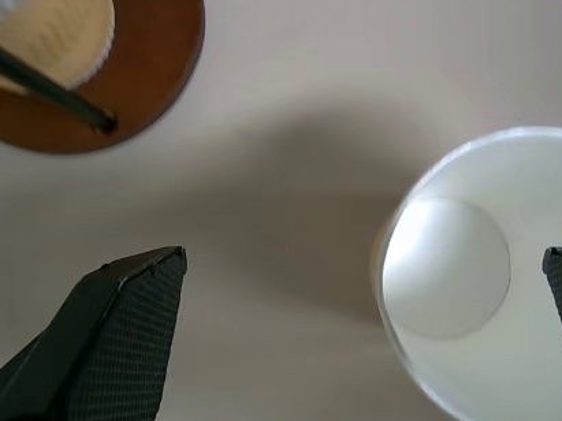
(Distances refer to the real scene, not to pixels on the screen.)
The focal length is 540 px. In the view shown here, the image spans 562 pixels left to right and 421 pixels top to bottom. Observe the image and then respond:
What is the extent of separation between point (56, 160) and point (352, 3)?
0.432ft

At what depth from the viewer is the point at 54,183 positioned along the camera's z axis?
21.2 centimetres

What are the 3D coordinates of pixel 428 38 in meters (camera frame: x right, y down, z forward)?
(0.059, -0.069, 0.215)

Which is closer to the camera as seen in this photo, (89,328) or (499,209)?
(89,328)

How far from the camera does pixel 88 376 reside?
0.064m

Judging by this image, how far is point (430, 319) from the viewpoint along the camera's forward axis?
0.695ft

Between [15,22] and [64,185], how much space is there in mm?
81

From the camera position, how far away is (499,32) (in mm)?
215

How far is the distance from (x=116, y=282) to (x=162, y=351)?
2.1cm

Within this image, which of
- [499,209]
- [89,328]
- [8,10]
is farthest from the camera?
[499,209]

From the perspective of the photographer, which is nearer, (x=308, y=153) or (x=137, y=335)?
(x=137, y=335)

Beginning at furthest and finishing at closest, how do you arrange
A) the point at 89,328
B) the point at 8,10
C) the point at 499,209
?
1. the point at 499,209
2. the point at 8,10
3. the point at 89,328

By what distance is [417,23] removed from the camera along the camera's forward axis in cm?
21.5

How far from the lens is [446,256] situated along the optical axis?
0.699ft

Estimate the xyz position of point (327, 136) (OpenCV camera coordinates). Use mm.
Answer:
(19, -30, 214)

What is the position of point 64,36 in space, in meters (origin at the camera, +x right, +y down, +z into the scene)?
(-0.066, -0.054, 0.169)

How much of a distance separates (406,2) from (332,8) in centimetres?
3.0

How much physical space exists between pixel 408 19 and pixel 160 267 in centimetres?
16.6

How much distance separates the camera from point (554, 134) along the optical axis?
133 millimetres

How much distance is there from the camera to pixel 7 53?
136 mm

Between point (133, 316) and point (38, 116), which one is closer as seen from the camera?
point (133, 316)

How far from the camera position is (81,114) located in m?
0.175
